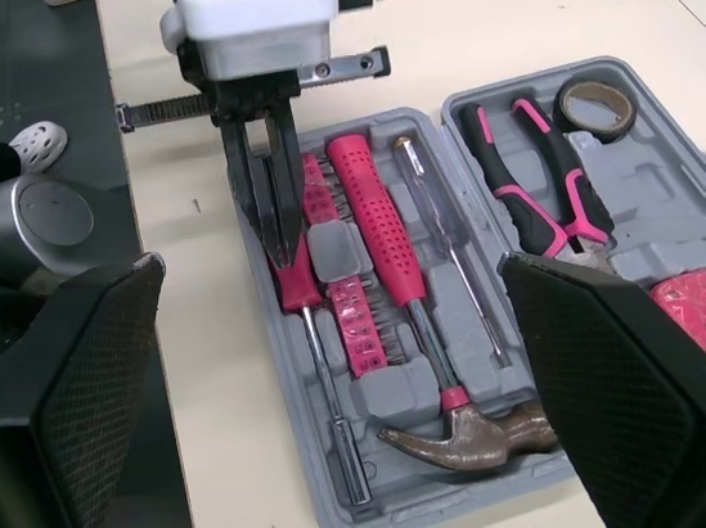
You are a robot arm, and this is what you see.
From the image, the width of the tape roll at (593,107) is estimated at 43 mm.
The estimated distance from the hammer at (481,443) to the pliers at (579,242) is 113 mm.
